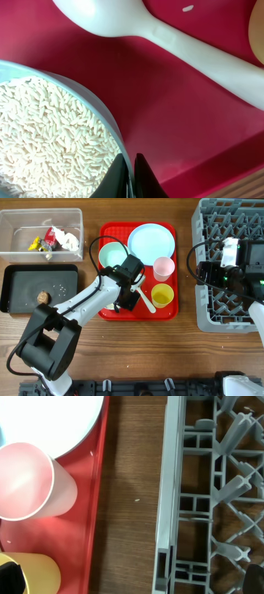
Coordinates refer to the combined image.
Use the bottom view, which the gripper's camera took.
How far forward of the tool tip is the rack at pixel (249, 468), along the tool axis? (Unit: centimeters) 15.2cm along the approach axis.
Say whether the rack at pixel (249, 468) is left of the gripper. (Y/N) N
